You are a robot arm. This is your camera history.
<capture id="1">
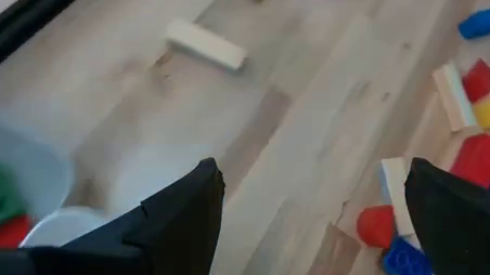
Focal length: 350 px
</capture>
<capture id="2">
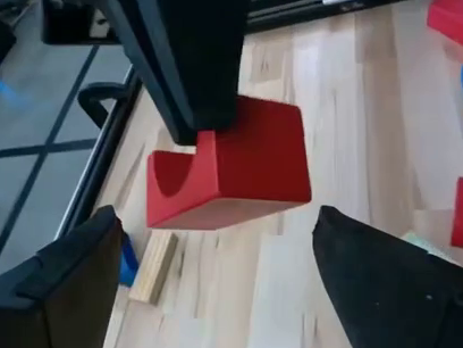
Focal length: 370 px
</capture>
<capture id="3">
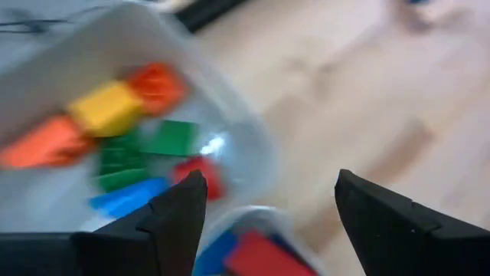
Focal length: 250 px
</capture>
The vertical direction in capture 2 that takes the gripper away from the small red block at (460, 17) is down.
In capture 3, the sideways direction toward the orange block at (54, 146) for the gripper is left.
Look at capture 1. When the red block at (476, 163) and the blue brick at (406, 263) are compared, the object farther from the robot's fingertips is the red block.
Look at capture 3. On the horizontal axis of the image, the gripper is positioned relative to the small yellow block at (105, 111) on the right.
